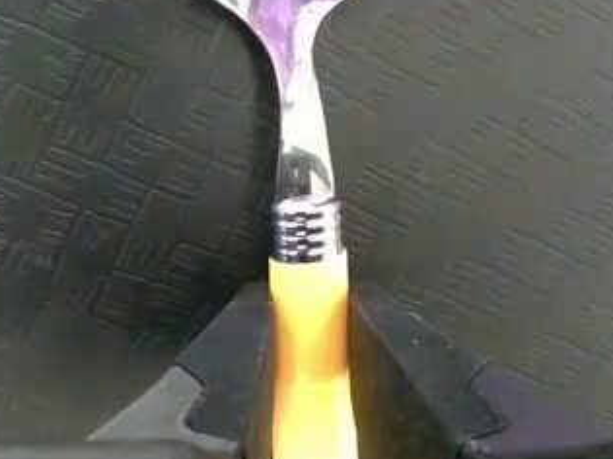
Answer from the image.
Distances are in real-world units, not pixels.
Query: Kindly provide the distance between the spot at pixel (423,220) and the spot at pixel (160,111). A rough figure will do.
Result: 0.05 metres
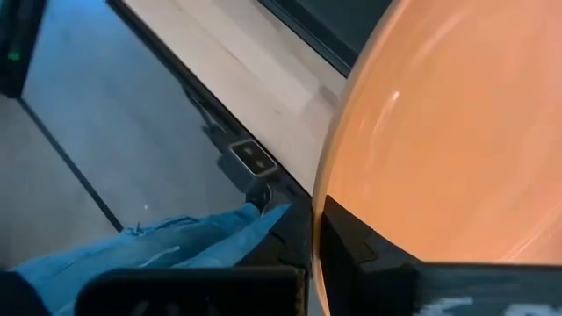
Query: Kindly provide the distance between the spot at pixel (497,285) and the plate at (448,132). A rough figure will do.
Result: 0.11 metres
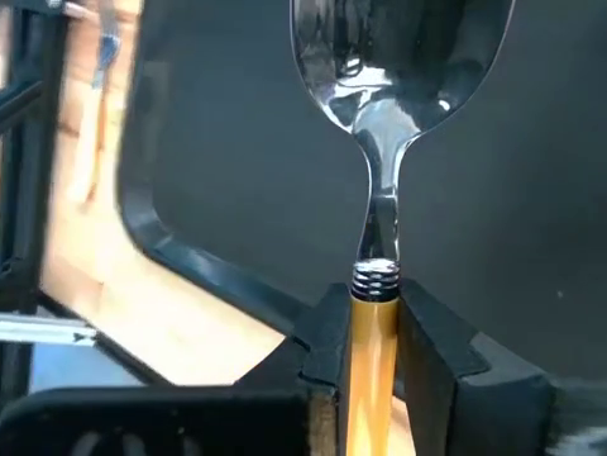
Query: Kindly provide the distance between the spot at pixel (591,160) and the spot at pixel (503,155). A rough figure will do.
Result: 0.04 metres
